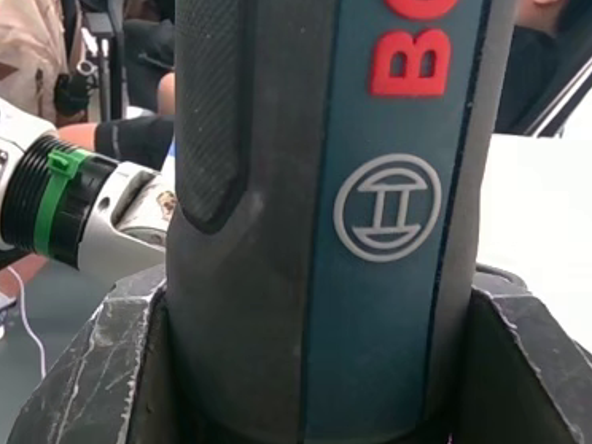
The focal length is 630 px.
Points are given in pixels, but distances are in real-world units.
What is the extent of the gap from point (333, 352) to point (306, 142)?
0.074ft

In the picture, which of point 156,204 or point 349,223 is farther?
point 156,204

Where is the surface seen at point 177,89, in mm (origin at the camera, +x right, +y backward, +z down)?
(-13, -67, -14)

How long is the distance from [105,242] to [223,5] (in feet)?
0.728

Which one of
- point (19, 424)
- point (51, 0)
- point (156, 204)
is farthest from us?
point (51, 0)

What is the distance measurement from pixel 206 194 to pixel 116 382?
0.068ft

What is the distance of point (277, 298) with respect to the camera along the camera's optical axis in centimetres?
6.4

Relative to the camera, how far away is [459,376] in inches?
3.14

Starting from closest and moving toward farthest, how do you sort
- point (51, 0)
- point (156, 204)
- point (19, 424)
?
point (19, 424) < point (156, 204) < point (51, 0)

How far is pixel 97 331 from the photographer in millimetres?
69

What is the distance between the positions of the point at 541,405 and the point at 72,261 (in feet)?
0.818

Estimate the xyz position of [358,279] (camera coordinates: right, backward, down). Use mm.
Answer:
(6, -64, 6)

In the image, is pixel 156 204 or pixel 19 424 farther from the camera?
pixel 156 204

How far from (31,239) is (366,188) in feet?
0.830

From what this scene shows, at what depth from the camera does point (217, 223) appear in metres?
0.064

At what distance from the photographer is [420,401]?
7.4cm

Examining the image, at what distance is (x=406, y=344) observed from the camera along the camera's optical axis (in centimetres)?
6.9

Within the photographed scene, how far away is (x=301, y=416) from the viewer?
0.070 meters

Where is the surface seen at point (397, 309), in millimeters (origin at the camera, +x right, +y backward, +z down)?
(11, -66, 9)

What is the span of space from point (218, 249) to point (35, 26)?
129.7cm

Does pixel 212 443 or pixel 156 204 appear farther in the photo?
pixel 156 204

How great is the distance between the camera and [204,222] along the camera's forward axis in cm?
6.5

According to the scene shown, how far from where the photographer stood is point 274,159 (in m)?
0.060
